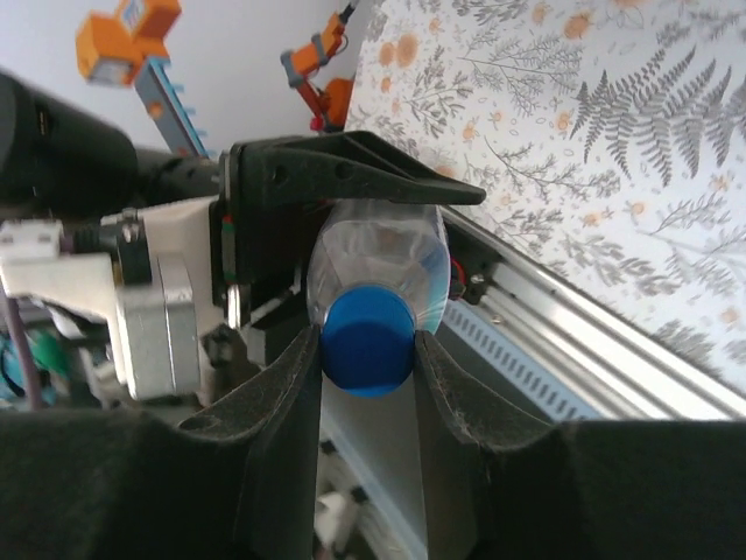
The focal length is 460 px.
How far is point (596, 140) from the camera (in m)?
0.405
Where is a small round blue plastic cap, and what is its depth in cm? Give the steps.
Pixel: (367, 333)
Edges: (367, 285), (367, 396)
Size in pixels = 396 - 285 = 111 px
Real size: about 3.4 cm
Depth = focal length * real size / size in pixels = 460 * 3.4 / 111 = 14.1 cm
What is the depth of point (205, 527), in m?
0.056
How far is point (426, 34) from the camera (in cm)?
55.6
